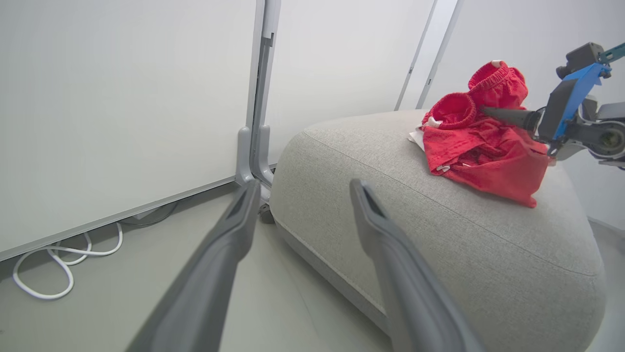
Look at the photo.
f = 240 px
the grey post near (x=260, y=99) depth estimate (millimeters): 708
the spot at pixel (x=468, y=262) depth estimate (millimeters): 305
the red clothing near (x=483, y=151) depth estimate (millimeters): 362
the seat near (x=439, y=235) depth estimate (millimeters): 327
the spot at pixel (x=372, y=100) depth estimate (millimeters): 1249
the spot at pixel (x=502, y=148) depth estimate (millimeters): 339
